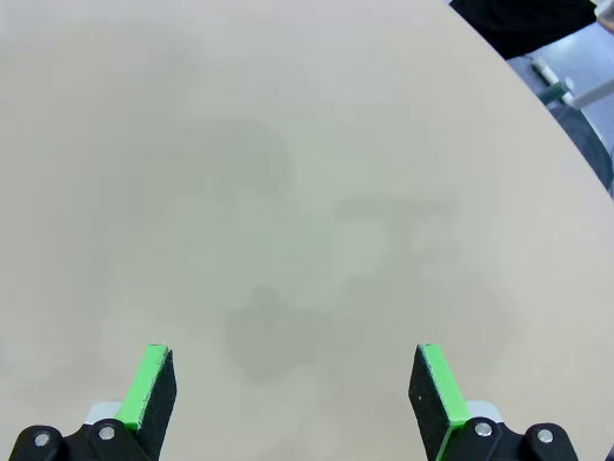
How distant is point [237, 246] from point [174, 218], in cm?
4.3 centimetres
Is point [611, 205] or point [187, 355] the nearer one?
point [187, 355]
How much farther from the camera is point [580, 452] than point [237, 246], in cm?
5.4 centimetres
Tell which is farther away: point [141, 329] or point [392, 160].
point [392, 160]
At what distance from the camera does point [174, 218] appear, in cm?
25.5 centimetres
